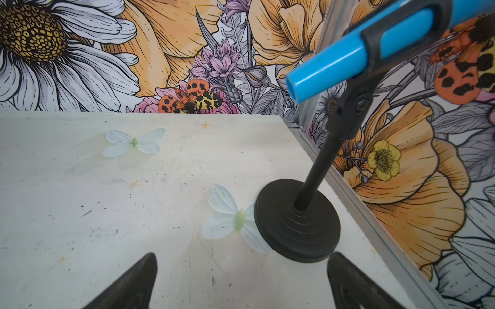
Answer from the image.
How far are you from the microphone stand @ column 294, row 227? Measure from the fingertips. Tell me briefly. 13.4 cm away.
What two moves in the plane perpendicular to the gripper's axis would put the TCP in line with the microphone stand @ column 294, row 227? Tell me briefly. It's 6.5 cm right and 7.2 cm down.
